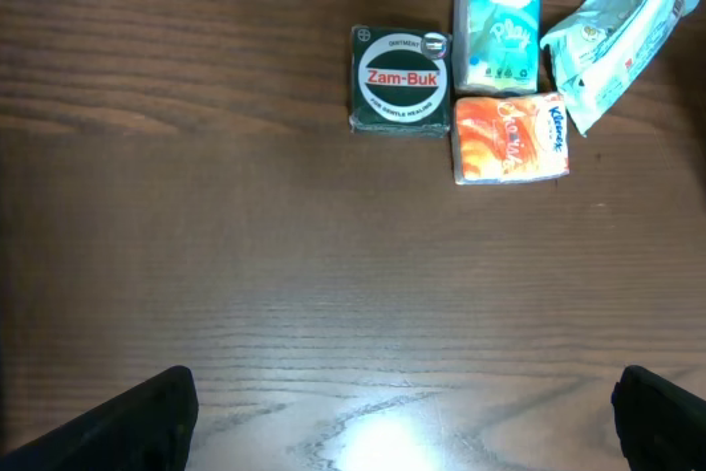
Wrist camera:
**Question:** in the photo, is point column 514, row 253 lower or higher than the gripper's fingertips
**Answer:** Higher.

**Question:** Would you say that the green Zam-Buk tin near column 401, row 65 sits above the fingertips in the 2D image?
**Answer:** Yes.

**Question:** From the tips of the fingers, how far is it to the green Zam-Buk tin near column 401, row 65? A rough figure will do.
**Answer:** Approx. 23 cm.

